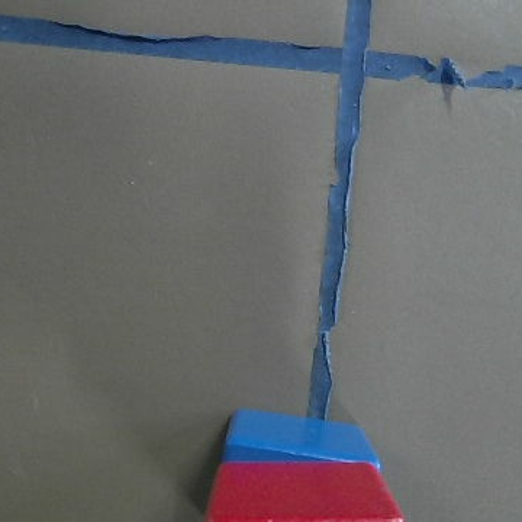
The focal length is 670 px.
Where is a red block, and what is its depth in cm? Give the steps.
Pixel: (267, 503)
Opposite edges: (207, 510), (394, 501)
Size in pixels = √((394 − 207)² + (510 − 501)²) = 187 px
Real size ≈ 4.9 cm
Distance from the camera = focal length × real size ÷ size in pixels = 670 × 4.9 ÷ 187 = 17.6 cm
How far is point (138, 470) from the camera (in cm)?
26.4
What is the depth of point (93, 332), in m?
0.262
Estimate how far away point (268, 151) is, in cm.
26.2
